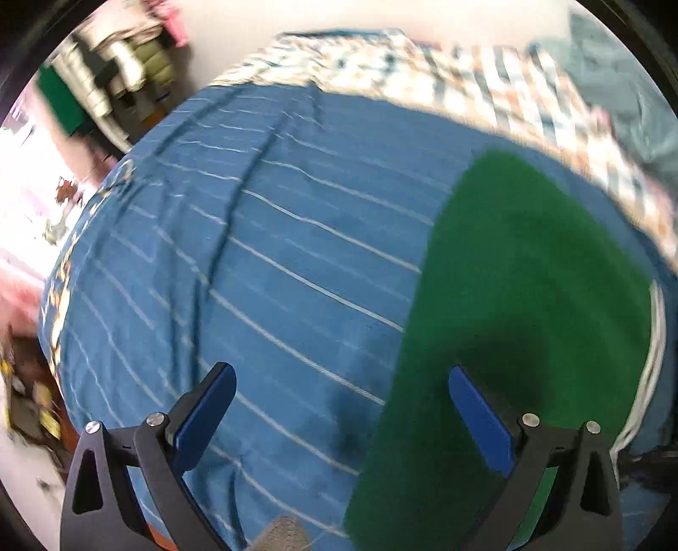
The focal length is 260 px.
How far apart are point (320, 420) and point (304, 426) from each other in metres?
0.02

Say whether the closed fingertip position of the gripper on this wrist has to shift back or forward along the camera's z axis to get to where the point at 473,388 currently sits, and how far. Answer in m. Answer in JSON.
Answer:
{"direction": "back", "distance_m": 0.043}

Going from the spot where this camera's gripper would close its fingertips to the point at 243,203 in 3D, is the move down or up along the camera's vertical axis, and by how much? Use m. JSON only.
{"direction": "up", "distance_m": 0.153}

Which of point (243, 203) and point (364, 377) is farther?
point (243, 203)

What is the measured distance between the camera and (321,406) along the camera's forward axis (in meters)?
0.22

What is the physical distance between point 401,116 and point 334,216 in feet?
0.88

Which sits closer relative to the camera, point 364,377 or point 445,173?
point 364,377

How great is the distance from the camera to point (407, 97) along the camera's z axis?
42.7cm

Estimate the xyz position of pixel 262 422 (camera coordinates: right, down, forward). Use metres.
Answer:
(-0.074, 0.129, 0.216)

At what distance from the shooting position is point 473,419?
0.08 m

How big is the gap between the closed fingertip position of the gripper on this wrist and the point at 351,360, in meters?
0.11

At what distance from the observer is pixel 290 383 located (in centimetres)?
23.1

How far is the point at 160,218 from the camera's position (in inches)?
13.80

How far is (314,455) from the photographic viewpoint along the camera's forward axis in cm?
20.0

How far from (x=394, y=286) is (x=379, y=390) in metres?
0.10

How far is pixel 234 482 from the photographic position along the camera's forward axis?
0.19 metres

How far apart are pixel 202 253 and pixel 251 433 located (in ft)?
0.74

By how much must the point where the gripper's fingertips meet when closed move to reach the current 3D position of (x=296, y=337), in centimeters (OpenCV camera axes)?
(-4.2, 1.4, 11.9)

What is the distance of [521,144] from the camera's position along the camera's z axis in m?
0.34

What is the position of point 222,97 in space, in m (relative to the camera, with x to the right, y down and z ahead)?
(-0.320, -0.515, 0.508)

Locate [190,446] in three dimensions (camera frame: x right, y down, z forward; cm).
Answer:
(-4.8, 5.1, 6.1)

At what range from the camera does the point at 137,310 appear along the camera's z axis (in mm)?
283

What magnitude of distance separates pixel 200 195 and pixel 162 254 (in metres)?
0.11

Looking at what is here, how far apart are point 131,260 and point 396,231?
41.0cm

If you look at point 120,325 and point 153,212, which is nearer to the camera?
point 120,325
